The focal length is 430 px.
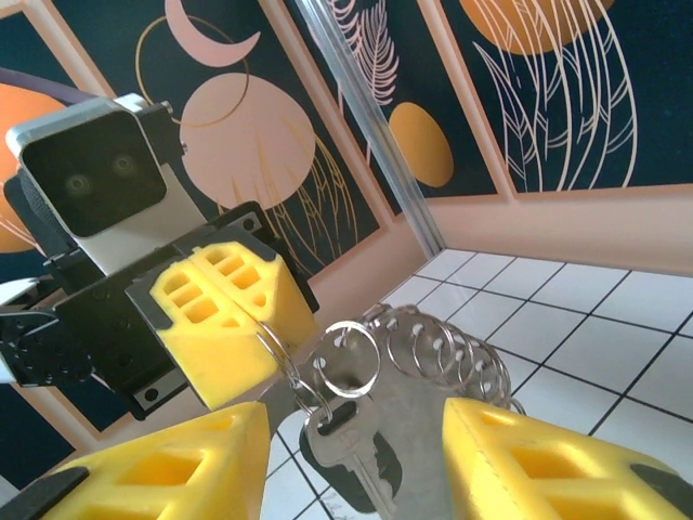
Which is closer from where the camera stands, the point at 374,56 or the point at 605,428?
the point at 605,428

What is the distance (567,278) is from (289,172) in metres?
0.528

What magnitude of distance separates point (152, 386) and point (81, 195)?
0.089 metres

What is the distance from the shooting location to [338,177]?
0.885m

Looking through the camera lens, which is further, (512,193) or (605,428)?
(512,193)

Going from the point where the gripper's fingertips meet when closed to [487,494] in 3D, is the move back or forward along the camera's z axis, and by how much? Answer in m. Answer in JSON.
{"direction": "back", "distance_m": 0.027}

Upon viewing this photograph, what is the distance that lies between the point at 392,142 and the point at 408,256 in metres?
0.253

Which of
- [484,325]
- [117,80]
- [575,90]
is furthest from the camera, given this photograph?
[117,80]

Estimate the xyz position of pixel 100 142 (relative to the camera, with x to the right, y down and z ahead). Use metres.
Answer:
(-0.090, -0.045, 0.156)

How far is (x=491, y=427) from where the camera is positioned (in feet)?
0.247

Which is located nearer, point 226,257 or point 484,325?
point 226,257

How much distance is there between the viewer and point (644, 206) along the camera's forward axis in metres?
0.541

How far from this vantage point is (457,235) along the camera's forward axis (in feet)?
2.999

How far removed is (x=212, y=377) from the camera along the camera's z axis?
0.455ft

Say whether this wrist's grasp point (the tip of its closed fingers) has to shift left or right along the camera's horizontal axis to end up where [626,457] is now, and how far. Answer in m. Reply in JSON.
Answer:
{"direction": "right", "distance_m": 0.041}

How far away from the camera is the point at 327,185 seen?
0.878 metres

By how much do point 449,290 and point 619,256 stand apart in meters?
0.271

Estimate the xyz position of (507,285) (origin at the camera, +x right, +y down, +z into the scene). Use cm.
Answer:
(26.5, 3.4, 70.1)

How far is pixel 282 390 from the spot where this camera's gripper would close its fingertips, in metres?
0.050

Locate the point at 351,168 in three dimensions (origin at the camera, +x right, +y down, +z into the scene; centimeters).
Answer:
(1.1, -20.1, 89.5)

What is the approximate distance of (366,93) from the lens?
861 millimetres

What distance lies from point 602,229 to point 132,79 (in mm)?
775

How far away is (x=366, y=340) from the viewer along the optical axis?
0.141m

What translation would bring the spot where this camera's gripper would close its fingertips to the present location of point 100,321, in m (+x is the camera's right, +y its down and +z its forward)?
(-0.103, -0.011, 0.081)

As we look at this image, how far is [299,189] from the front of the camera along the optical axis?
0.853m

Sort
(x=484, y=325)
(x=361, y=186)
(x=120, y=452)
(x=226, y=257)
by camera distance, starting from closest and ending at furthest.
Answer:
(x=120, y=452) < (x=226, y=257) < (x=484, y=325) < (x=361, y=186)

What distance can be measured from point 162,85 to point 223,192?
0.204 m
